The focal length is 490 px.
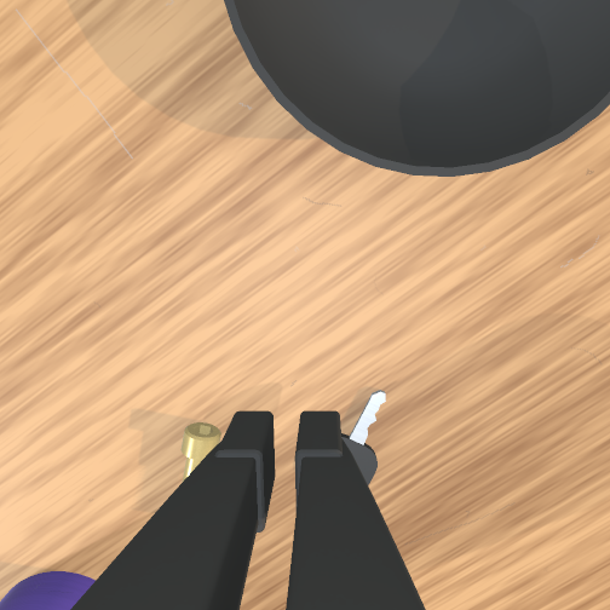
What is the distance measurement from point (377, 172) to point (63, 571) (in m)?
0.23

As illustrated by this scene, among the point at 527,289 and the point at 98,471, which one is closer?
the point at 527,289

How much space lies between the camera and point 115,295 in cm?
20.9

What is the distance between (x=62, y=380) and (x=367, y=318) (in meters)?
0.14

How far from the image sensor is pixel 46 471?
0.741 ft

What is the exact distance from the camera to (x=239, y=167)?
197 mm

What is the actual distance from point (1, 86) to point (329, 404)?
7.22 inches

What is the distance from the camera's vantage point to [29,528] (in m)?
0.23

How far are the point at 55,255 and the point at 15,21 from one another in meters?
0.09

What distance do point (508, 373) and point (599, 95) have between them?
109mm

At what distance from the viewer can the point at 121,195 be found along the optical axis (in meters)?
0.20

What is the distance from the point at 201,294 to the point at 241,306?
0.057ft

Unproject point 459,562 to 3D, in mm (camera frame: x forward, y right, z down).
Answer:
(224, 71, 119)

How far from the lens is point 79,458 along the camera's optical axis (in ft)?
0.73

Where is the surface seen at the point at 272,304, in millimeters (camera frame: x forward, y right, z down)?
(207, -13, 0)

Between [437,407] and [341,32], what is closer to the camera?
[341,32]

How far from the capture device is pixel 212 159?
0.647ft

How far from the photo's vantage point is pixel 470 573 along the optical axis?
22.4cm

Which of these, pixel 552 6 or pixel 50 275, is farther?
pixel 50 275

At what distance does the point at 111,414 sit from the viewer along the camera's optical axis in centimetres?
21.9

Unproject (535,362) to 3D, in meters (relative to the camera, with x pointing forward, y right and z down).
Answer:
(0.205, 0.098, 0.024)
